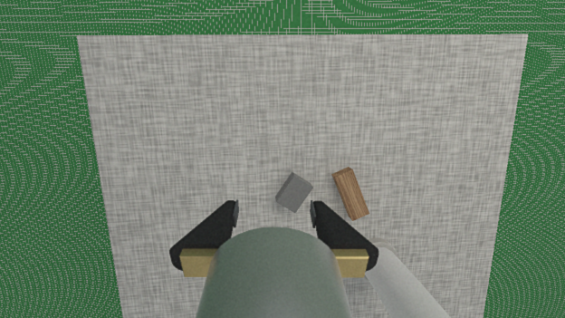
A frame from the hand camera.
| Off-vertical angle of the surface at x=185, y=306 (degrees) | 90° |
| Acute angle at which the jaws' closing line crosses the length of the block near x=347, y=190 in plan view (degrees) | 66° |
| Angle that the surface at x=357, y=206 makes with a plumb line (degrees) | 90° |
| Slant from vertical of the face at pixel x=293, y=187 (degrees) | 89° |
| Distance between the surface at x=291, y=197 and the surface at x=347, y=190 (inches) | 4.3 inches |
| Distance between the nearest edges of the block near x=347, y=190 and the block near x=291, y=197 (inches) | 1.8 inches |
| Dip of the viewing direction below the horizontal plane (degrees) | 77° |
